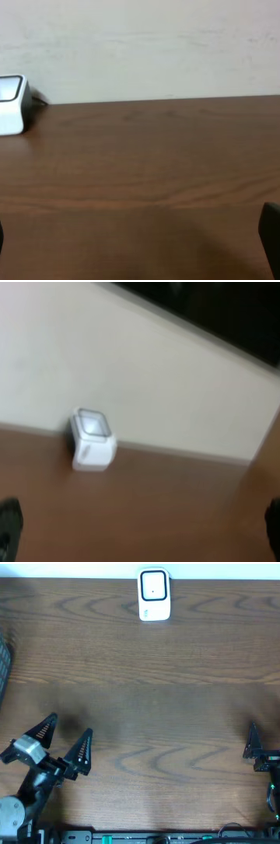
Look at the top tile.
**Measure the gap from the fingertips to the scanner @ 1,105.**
44.9 centimeters

